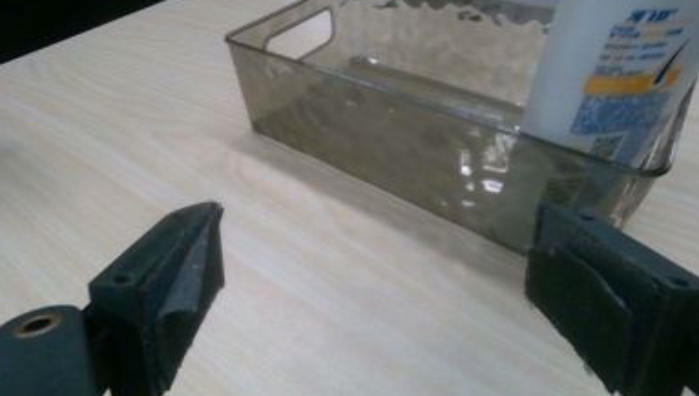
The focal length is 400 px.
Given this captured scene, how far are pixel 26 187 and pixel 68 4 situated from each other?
60.3 cm

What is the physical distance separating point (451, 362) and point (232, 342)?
0.105 m

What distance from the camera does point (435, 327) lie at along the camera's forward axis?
196mm

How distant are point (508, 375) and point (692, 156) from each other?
22.0 centimetres

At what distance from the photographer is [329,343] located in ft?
0.630

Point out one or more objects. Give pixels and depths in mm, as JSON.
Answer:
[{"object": "bin", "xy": [407, 150], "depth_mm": 225}, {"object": "bottle", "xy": [619, 59], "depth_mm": 142}]

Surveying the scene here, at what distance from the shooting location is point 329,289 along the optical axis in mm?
214

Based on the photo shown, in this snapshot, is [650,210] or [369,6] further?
[369,6]

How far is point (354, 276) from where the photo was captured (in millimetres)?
219

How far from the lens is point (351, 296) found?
21.0 centimetres

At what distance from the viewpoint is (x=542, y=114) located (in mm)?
169

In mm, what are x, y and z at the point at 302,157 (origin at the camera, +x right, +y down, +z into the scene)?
(-35, -30, 295)

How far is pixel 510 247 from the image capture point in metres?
0.223

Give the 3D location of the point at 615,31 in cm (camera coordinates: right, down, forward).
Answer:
(9.1, -5.7, 13.6)

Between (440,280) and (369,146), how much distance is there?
0.290 ft

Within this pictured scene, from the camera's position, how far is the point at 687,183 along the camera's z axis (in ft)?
0.849

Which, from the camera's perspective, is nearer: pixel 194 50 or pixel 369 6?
pixel 369 6

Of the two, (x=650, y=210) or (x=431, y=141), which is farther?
(x=650, y=210)
